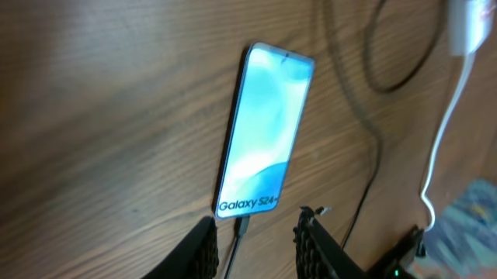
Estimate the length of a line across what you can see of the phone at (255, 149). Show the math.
True span: about 15.9 cm
Opposite edges: (238, 215), (282, 50)
Span in pixels = sqrt((282 - 238)^2 + (215 - 50)^2) = 171 px
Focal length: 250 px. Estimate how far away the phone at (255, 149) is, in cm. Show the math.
Distance = focal length * true span / span in pixels = 250 * 15.9 / 171 = 23.2 cm
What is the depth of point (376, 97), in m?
0.330
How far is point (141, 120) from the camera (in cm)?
17.7
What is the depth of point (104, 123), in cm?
16.5
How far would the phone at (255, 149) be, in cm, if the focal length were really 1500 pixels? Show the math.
Distance = focal length * true span / span in pixels = 1500 * 15.9 / 171 = 139.5 cm
